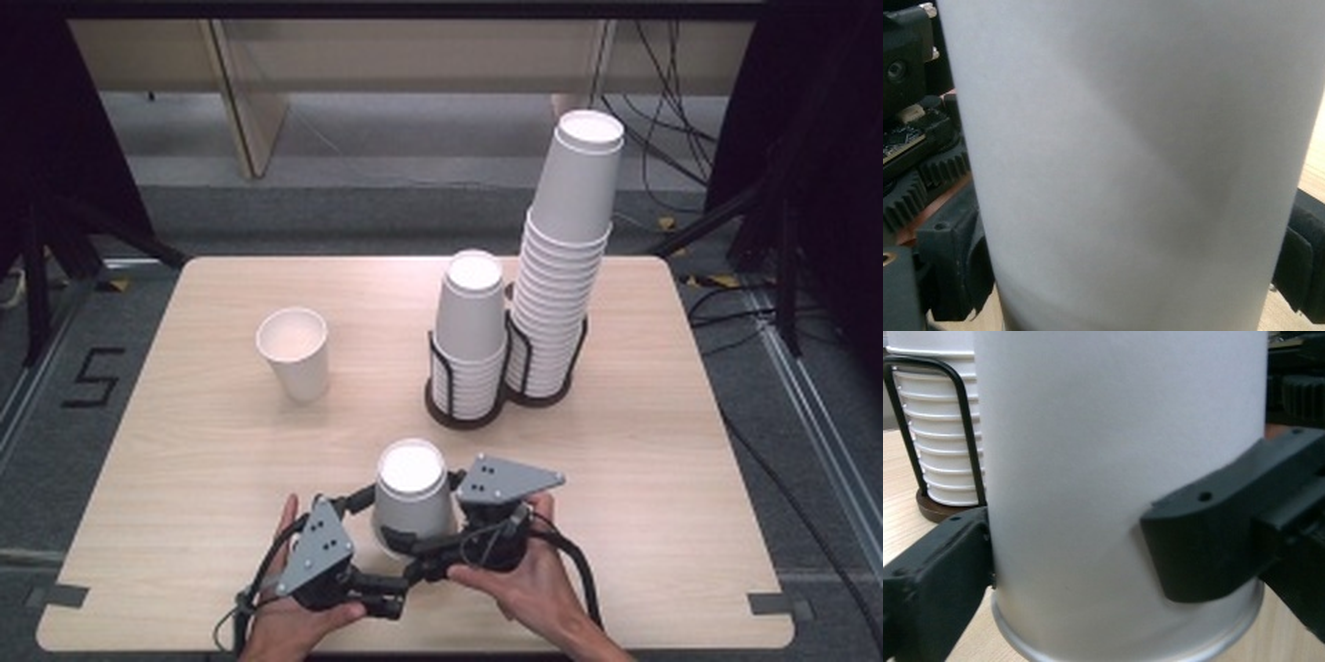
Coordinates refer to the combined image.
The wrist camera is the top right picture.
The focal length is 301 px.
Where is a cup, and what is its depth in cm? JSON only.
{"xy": [1134, 138], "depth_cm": 4.1}
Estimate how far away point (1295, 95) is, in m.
0.04
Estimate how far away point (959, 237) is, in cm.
6.5
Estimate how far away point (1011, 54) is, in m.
0.04
